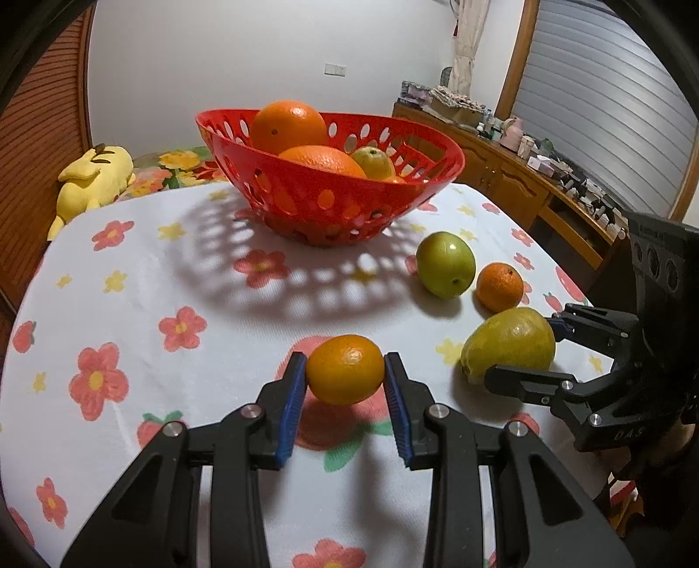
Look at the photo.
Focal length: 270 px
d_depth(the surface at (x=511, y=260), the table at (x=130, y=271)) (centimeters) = 12
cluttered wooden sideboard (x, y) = (x=516, y=174)
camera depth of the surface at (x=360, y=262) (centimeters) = 23
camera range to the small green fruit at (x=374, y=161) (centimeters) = 23
